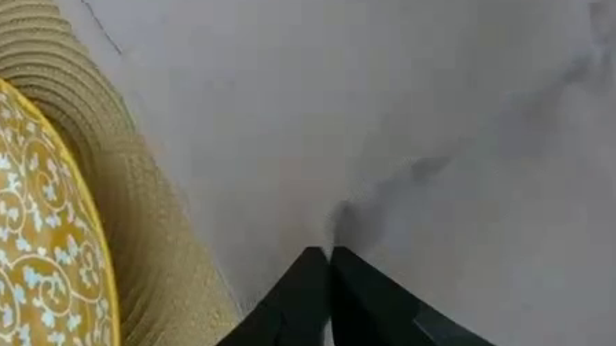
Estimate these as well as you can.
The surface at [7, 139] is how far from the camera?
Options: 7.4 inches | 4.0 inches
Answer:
7.4 inches
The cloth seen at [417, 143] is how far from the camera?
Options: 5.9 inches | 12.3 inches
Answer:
5.9 inches
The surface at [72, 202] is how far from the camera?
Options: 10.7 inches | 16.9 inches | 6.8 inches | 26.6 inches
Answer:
6.8 inches
